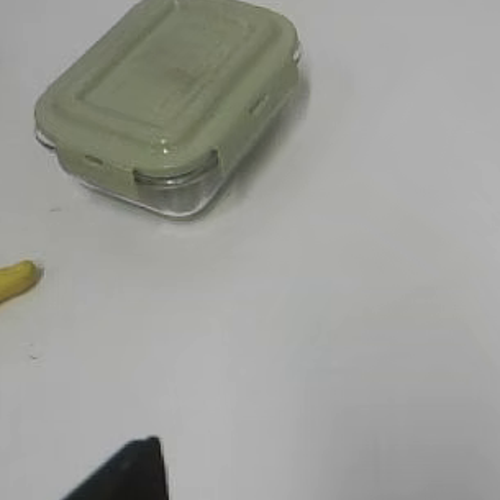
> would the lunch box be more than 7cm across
Yes.
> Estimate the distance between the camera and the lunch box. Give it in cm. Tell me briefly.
Around 42.0cm.
